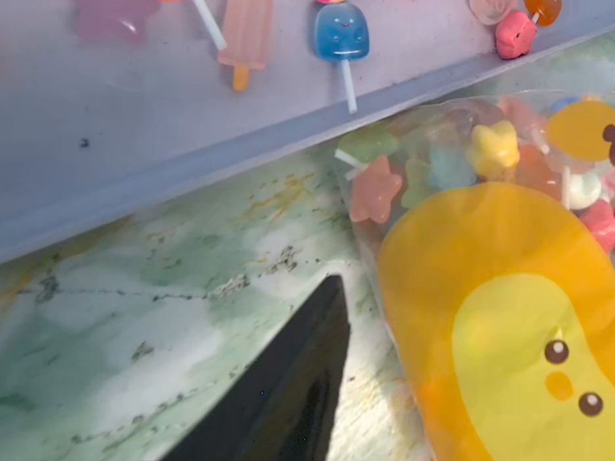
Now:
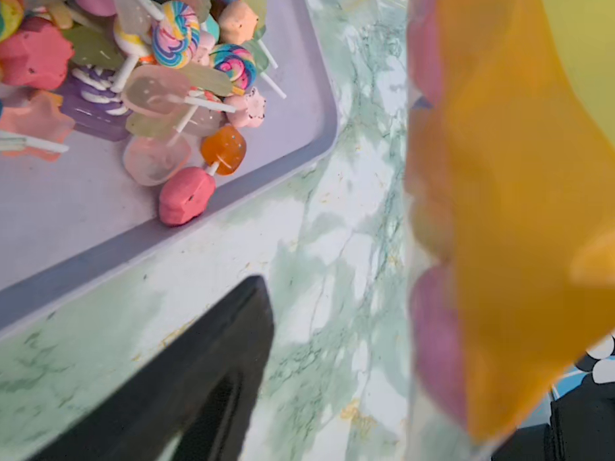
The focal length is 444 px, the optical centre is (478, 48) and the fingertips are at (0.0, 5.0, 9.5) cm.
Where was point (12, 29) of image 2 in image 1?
out of view
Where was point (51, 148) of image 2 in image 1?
out of view
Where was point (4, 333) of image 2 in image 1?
[410, 103]
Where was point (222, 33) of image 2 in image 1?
out of view
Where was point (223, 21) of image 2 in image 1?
out of view
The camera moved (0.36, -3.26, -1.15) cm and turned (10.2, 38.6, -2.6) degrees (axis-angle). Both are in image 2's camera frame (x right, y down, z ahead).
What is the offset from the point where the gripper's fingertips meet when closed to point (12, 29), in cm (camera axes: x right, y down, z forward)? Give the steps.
In image 1: out of view, so can't triangulate
Depth ≈ 14.3 cm
Right of the camera = (x - centre x) · depth / focal length = (12 - 478) · 14.3 / 444 = -15.0 cm
Down from the camera = (y - centre y) · depth / focal length = (29 - 48) · 14.3 / 444 = -0.6 cm
From the fingertips = (right, down, depth) - fingertips = (-15.0, -0.6, 14.3) - (0.0, 5.0, 9.5) = (-15.0, -5.6, 4.8) cm
Is that point where the fingertips would close? no
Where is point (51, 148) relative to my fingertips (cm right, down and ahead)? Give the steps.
In image 1: out of view, so can't triangulate
Depth ≈ 15.1 cm
Right of the camera ≈ -14.6 cm
Down from the camera ≈ 3.2 cm
From the fingertips = (right, down, depth) - fingertips = (-14.6, 3.2, 15.1) - (0.0, 5.0, 9.5) = (-14.6, -1.8, 5.6) cm
Is that point where the fingertips would close? no
